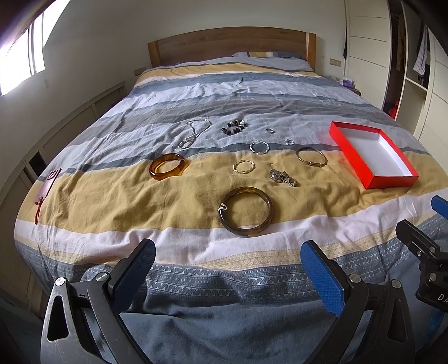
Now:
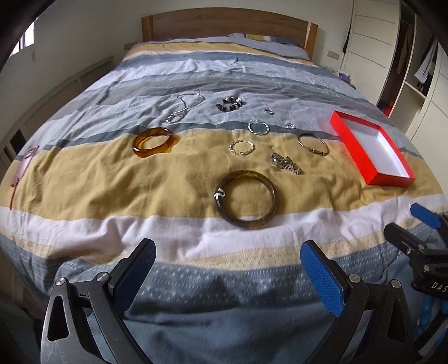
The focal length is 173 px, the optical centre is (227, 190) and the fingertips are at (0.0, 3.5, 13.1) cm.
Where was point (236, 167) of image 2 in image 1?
[237, 184]
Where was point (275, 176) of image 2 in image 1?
[272, 190]
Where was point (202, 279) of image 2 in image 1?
[205, 276]
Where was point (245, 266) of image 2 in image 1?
[242, 266]
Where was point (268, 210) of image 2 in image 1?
[264, 219]
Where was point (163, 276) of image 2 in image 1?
[174, 274]
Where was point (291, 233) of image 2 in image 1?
[284, 239]
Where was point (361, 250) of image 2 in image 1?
[357, 251]
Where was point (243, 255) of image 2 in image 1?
[240, 257]
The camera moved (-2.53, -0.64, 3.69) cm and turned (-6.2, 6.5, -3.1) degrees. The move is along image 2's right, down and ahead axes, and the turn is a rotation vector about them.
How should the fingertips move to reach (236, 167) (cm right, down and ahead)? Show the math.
In image 1: (237, 184)
Lens distortion: small
With the camera's turn undone = (237, 184) rotated by (6.2, -6.5, 3.1) degrees = (218, 165)
Shift in x = 218 − 236 = -18 px
Pixels from centre = 218 − 227 = -9 px
Depth = (focal length × move right − pixels from centre × move ahead) / shift = (173 × (-2.53) − (-9) × 3.69) / (-18) = (-437.69 − (-33.21)) / (-18) = -404.48 / (-18) = 22.5 cm
Right of the camera = (x − centre x) × depth / focal length = (236 − 227) × 22.5 / 173 = 1.2 cm
Down from the camera = (y − centre y) × depth / focal length = (167 − 190) × 22.5 / 173 = -3.0 cm
From the fingertips = (right, down, depth) − fingertips = (1.2, -3.0, 22.5) − (0.0, 3.5, 13.1) = (1.2, -6.5, 9.4) cm
Between the fingers? no
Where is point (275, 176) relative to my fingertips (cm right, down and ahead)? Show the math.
In image 1: (272, 190)
Lens distortion: small
With the camera's turn undone = (272, 190) rotated by (6.2, -6.5, 3.1) degrees = (252, 173)
Shift in x = 252 − 275 = -23 px
Pixels from centre = 252 − 227 = 25 px
Depth = (focal length × move right − pixels from centre × move ahead) / shift = (173 × (-2.53) − 25 × 3.69) / (-23) = (-437.69 − 92.25) / (-23) = -529.94 / (-23) = 23.0 cm
Right of the camera ≈ 6.6 cm
Down from the camera ≈ -2.0 cm
From the fingertips = (right, down, depth) − fingertips = (6.6, -2.0, 23.0) − (0.0, 3.5, 13.1) = (6.6, -5.5, 9.9) cm
Between the fingers? no
